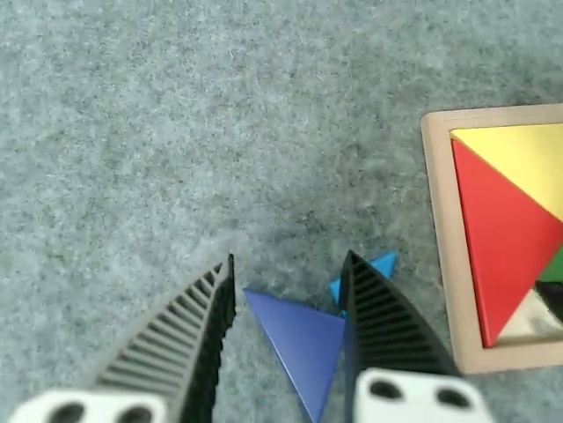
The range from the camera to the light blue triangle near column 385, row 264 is 17.8cm.
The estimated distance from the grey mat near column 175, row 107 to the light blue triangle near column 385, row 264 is 12.2cm.
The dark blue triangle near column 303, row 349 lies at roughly 16.8cm from the camera.
